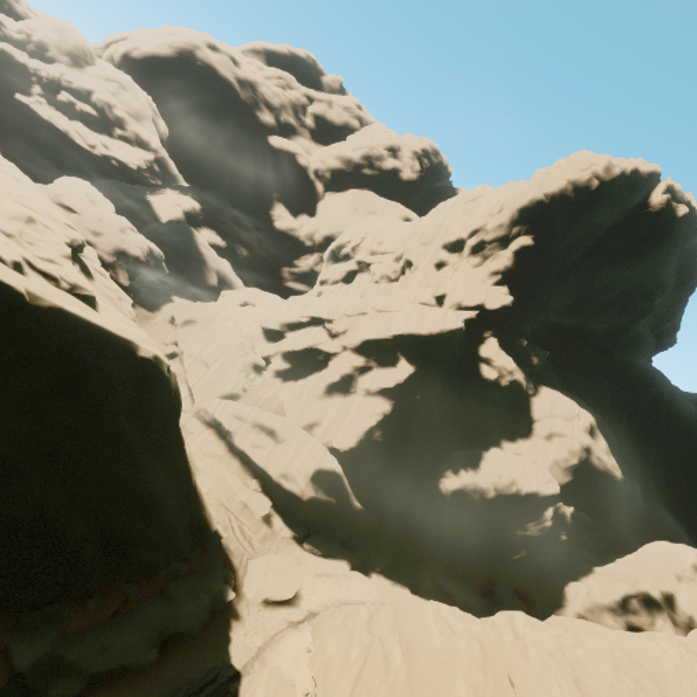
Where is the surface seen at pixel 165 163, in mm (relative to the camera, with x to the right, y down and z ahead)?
(-28265, -28568, 70889)

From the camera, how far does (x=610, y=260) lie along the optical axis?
136 feet

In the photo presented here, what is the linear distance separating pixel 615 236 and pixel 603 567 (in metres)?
29.2

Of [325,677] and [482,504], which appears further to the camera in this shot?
[482,504]

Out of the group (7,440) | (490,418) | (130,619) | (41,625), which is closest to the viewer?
(7,440)

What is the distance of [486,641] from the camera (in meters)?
14.1

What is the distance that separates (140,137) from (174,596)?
7117 cm

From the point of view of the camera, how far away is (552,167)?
43.6m

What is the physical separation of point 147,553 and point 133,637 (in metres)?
3.27

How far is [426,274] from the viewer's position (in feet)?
153

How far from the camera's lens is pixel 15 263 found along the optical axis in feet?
45.0

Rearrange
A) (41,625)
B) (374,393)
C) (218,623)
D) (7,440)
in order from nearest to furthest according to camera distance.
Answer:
1. (7,440)
2. (41,625)
3. (218,623)
4. (374,393)

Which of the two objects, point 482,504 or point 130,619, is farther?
point 482,504

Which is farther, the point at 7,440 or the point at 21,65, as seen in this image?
the point at 21,65

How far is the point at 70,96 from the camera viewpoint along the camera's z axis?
220 ft

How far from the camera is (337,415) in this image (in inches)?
1366

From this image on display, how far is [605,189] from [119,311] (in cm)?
4269

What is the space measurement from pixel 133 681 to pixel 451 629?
12086mm

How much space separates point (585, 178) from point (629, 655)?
39.7 meters

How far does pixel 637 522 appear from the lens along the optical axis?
38.2 metres

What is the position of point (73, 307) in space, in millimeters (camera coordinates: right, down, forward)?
(-8667, -1267, 14432)

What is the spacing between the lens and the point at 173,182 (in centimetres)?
7337

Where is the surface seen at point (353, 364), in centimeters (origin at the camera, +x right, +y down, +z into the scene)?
(55, 140, 3575)
